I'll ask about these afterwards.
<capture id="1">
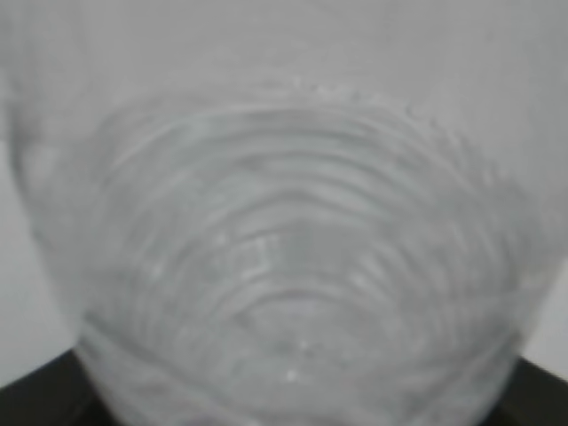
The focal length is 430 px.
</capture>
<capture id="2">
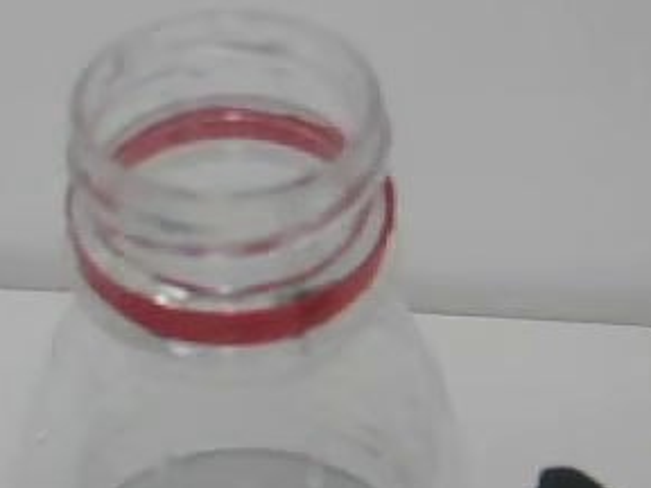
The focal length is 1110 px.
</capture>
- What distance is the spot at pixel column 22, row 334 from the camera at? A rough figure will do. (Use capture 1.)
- The depth of the spot at pixel column 22, row 334 is 31 cm.
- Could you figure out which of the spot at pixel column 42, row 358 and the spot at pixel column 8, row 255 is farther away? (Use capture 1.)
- Of the spot at pixel column 42, row 358 and the spot at pixel column 8, row 255, the one with the larger depth is the spot at pixel column 8, row 255.
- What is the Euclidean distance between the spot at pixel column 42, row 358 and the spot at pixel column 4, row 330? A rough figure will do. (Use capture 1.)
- The distance of the spot at pixel column 42, row 358 from the spot at pixel column 4, row 330 is about 4 cm.
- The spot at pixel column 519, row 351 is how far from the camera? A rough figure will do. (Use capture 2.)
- From where the picture was taken, the spot at pixel column 519, row 351 is about 37 cm away.
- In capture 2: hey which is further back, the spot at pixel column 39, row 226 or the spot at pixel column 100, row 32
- Comparing how far the spot at pixel column 39, row 226 and the spot at pixel column 100, row 32 are from the camera, the farther is the spot at pixel column 39, row 226.
